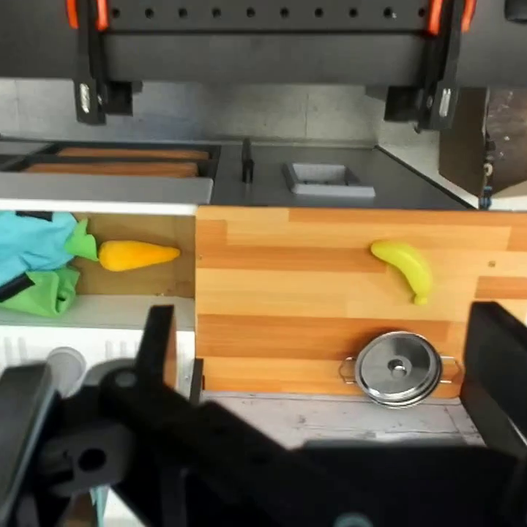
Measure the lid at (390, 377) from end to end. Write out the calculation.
Physical size ≈ 10.0 cm
Endpoints: (370, 398), (427, 341)
Apparent size = √((427 − 370)² + (398 − 341)²) = 81 px
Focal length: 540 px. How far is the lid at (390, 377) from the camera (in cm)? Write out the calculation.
Depth = focal length × physical size ÷ apparent size = 540 × 10.0 ÷ 81 = 66.7 cm
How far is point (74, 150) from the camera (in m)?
1.14
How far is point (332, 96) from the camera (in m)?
1.20
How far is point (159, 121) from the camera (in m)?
1.25
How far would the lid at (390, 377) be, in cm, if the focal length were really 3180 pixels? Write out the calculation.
Depth = focal length × physical size ÷ apparent size = 3180 × 10.0 ÷ 81 = 392.6 cm
